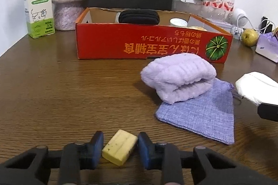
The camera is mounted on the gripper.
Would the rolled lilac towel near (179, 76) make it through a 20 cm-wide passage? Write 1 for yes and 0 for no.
1

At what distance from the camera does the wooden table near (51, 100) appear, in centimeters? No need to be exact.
around 22 cm

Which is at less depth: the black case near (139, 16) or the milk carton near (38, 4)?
the black case

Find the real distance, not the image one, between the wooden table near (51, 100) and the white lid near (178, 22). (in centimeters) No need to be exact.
around 32 cm

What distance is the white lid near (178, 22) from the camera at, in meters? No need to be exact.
around 0.37 m

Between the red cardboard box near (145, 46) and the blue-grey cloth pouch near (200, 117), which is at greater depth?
the red cardboard box

